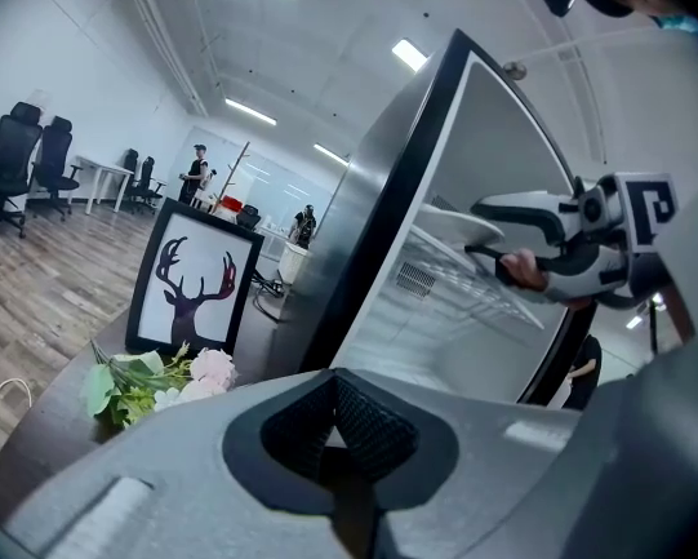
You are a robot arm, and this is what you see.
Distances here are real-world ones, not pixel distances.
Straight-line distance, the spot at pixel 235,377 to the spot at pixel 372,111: 4.259 metres.
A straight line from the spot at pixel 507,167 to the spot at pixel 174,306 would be 0.513 metres long.
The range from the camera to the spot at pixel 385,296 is 0.372 metres.
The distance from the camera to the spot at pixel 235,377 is 0.148 metres.
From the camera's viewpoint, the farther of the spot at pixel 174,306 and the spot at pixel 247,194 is the spot at pixel 247,194.
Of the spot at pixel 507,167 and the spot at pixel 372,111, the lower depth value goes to the spot at pixel 507,167.
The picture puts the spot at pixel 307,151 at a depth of 3.996 metres.
